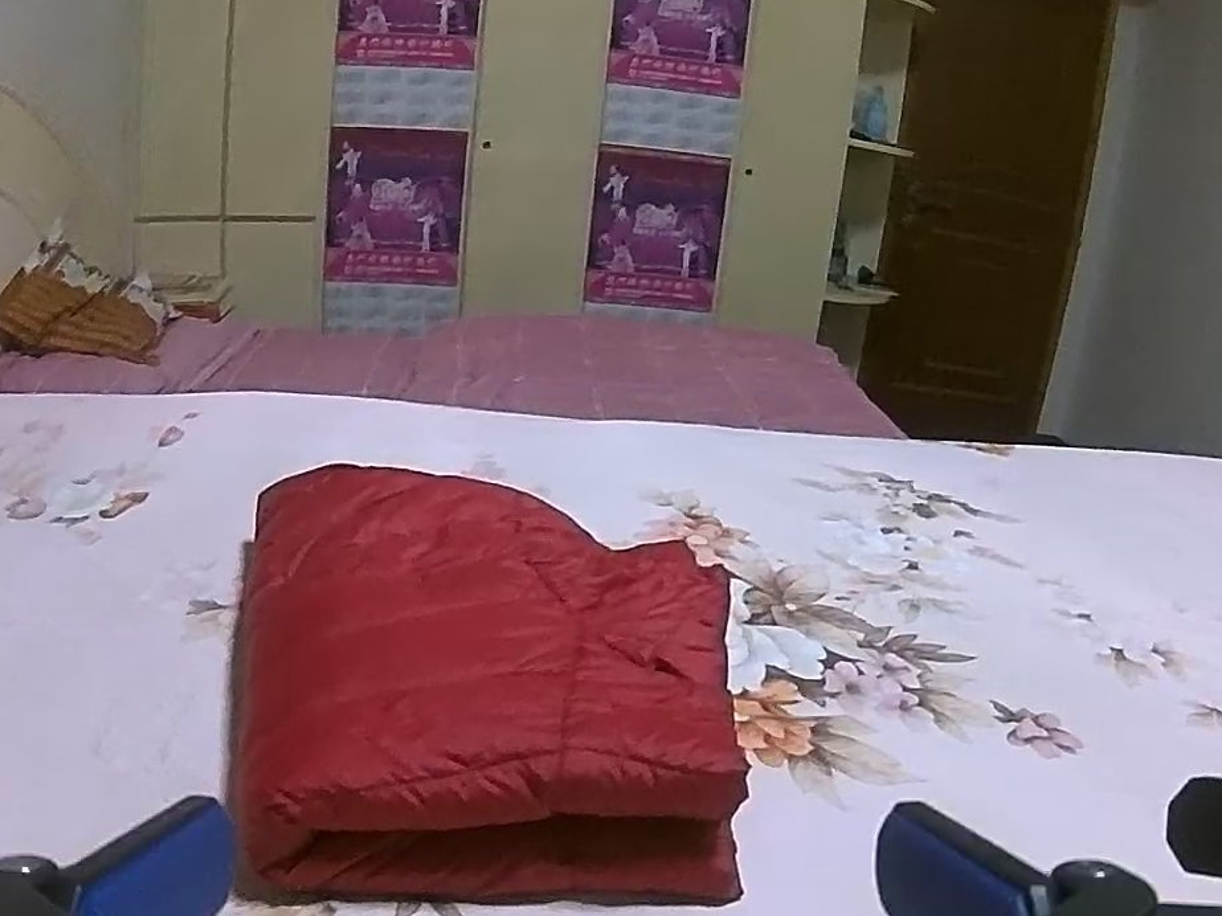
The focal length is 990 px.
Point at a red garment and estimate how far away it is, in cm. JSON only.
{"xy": [477, 700], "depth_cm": 41.2}
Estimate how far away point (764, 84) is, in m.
2.59
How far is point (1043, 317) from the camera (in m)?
3.43
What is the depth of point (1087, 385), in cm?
340.5
